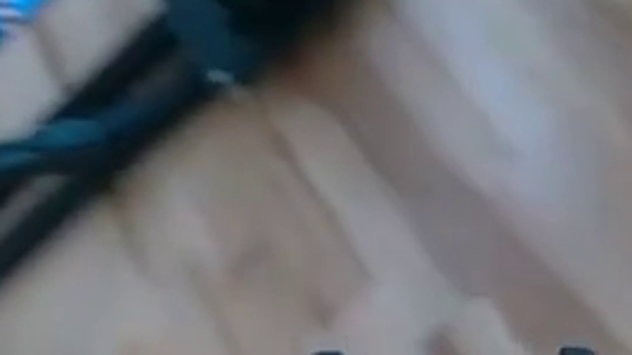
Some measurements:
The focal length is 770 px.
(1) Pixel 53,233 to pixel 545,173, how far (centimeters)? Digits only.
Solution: 34.3
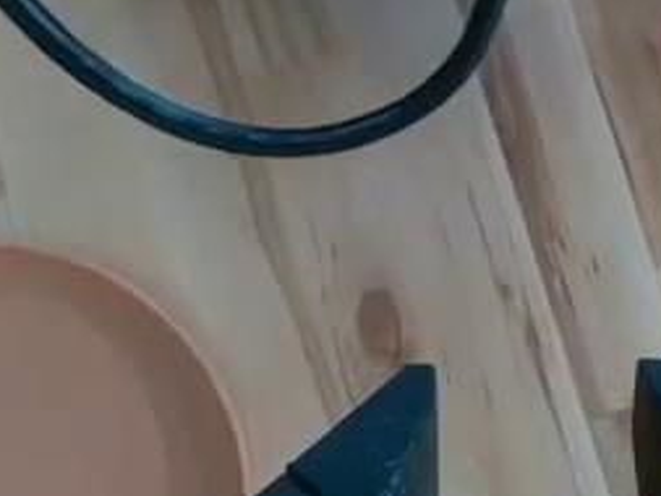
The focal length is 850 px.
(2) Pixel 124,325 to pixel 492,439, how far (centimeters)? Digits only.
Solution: 14.4
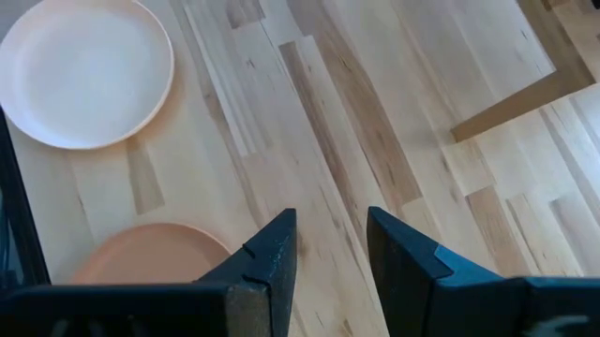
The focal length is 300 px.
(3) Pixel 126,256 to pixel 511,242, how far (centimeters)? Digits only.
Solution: 42.2
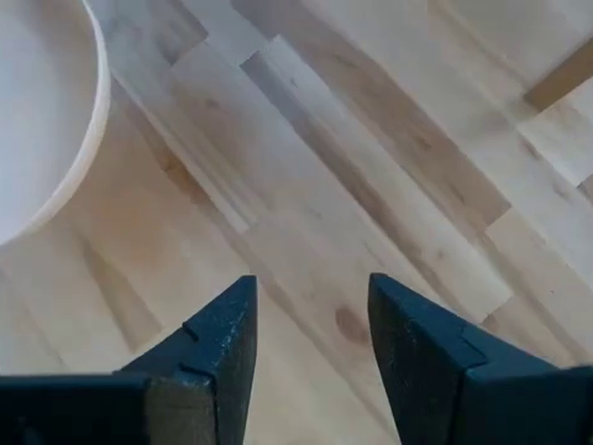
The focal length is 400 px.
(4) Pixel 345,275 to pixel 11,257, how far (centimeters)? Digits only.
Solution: 28.0
